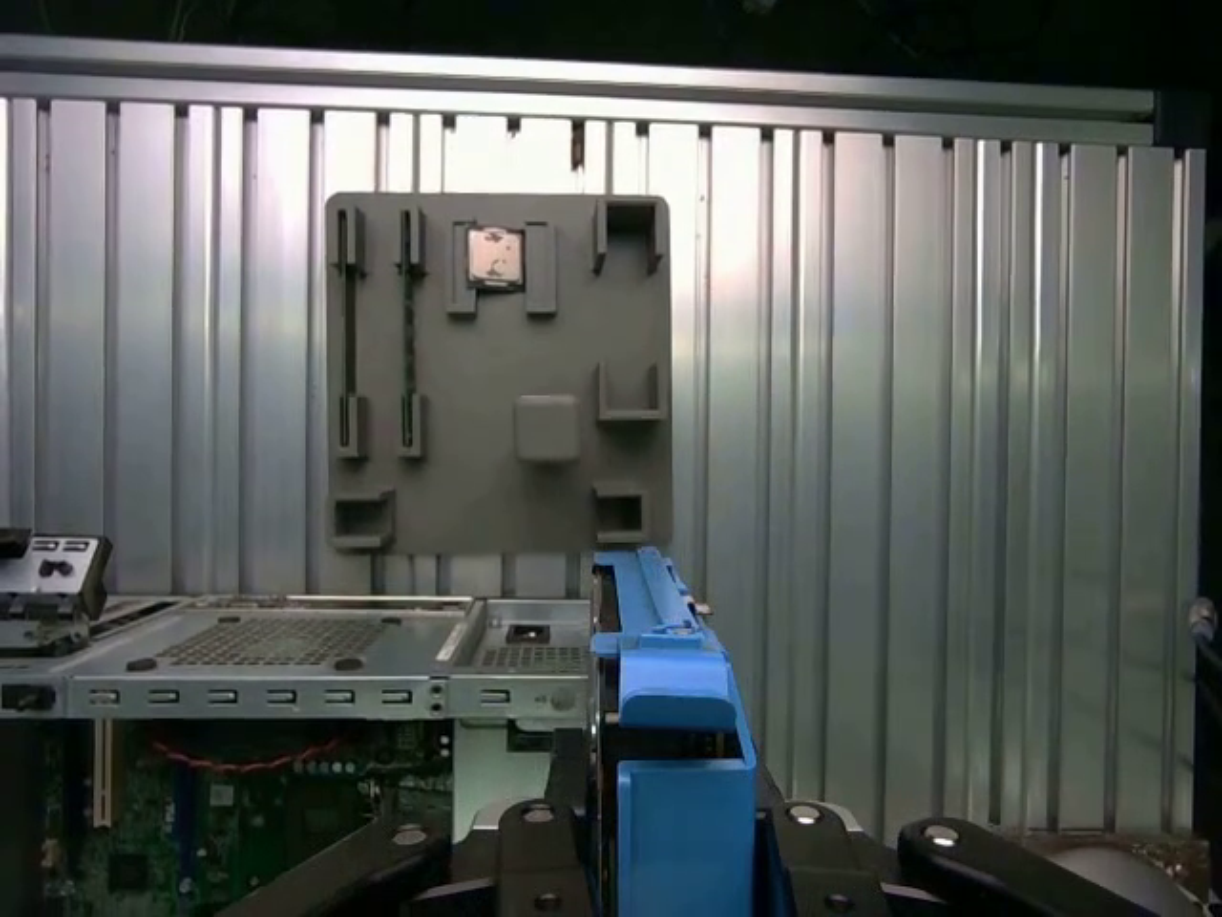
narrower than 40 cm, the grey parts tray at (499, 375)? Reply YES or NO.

YES

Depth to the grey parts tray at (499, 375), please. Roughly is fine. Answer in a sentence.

Looking through the camera, the grey parts tray at (499, 375) is about 18 in away.

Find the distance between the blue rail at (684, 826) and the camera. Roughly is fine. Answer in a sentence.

Along the camera's viewing axis, the blue rail at (684, 826) is 4 in out.

